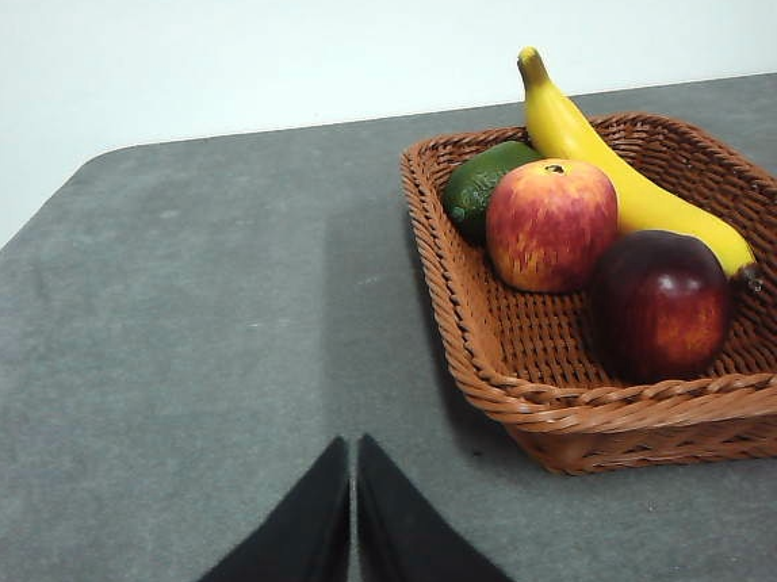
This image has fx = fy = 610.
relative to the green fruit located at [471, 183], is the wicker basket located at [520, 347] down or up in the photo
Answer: Down
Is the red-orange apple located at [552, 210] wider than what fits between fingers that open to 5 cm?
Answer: Yes
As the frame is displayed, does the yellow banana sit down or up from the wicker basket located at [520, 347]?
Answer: Up
